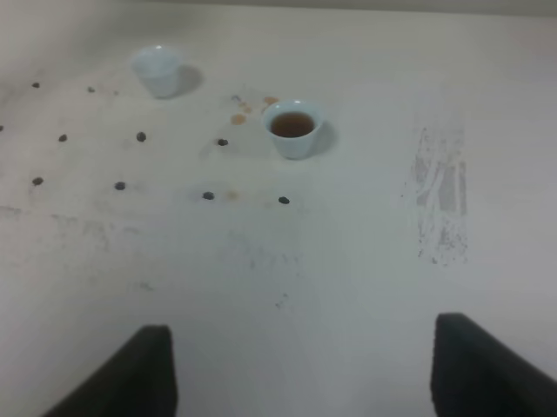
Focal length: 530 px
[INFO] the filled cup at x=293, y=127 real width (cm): 5.3
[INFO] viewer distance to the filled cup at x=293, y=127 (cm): 52.0
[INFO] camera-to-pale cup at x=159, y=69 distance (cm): 60.8
